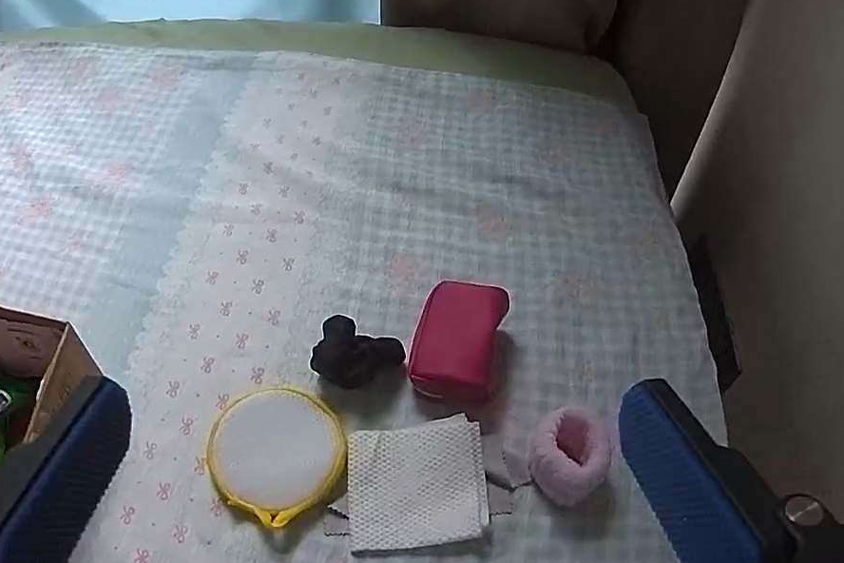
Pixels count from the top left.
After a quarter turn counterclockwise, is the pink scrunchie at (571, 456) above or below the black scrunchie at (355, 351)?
Above
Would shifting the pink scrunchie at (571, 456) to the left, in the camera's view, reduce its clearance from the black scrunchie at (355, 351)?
Yes
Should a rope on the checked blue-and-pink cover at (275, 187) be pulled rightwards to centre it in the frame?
Yes
